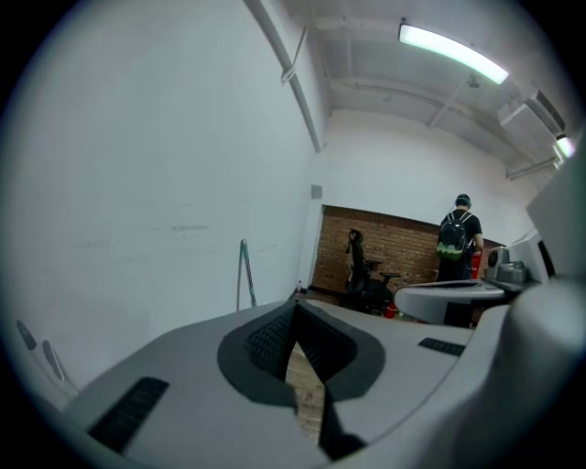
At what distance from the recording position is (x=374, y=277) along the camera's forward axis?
1937mm

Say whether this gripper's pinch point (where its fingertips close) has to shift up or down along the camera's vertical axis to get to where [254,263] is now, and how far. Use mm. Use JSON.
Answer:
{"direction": "down", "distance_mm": 127}

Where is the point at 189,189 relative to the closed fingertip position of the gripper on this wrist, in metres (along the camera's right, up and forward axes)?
(-0.330, 0.191, 0.248)

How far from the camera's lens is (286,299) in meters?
1.65

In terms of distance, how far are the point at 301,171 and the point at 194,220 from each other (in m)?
1.18

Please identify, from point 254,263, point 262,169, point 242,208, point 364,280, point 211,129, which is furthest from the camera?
point 364,280

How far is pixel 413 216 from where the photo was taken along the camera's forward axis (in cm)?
158.4

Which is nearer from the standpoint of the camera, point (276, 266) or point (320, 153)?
point (276, 266)

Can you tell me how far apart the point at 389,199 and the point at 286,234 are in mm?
1529

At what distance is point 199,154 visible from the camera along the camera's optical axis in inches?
13.92

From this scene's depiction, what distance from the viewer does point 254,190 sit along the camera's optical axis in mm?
678

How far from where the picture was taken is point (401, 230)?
1.78m

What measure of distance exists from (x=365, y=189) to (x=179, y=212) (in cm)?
200.6

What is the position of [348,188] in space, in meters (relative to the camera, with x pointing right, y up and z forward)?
(0.754, 0.630, 1.797)

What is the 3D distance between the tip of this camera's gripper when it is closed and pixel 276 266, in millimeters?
1070

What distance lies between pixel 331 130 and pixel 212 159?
207.6 cm

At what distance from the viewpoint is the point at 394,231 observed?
181.5cm

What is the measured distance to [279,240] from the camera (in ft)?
3.71

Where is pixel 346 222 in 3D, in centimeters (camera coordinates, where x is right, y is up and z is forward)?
(79.5, 17.3, 201.5)

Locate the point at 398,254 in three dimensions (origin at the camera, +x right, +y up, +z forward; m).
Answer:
(1.599, -0.317, 1.808)

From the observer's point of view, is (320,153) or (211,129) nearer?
(211,129)

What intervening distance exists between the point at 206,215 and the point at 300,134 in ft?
3.74

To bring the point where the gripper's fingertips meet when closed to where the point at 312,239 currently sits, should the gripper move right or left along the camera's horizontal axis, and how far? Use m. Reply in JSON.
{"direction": "right", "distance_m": 0.262}

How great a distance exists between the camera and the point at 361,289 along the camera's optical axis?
141.6cm

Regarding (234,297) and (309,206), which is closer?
(234,297)

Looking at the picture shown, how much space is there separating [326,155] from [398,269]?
2.06 m

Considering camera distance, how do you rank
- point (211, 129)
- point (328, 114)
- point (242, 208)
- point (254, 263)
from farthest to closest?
1. point (328, 114)
2. point (254, 263)
3. point (242, 208)
4. point (211, 129)
